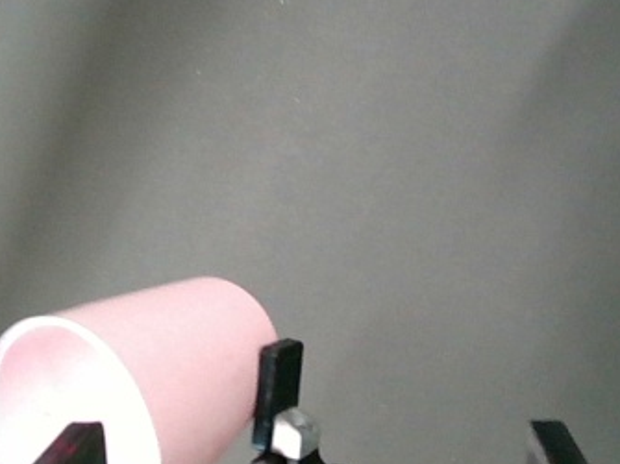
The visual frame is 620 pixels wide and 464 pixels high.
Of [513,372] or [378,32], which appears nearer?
[378,32]

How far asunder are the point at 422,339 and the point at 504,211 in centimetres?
14.7

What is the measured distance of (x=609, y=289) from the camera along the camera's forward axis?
576 mm

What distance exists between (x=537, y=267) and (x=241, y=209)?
268 millimetres

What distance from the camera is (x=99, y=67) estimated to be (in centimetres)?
65.8

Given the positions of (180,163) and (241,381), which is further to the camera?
(180,163)

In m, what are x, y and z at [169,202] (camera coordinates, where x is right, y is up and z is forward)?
(-0.133, 0.029, 0.689)

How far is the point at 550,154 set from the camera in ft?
1.807

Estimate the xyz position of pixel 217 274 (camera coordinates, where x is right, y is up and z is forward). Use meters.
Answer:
(-0.089, -0.040, 0.703)

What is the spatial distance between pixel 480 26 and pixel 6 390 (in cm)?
42.8

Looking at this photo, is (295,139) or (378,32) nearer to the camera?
(378,32)

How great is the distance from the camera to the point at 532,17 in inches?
20.32

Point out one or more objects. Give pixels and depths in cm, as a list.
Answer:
- cup [152, 387]: 20.0 cm

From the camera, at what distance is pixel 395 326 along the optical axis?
2.160 ft

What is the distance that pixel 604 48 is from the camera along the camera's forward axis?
19.97 inches

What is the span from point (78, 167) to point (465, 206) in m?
0.377

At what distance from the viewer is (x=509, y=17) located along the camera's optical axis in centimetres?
52.2

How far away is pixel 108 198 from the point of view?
71.2 centimetres
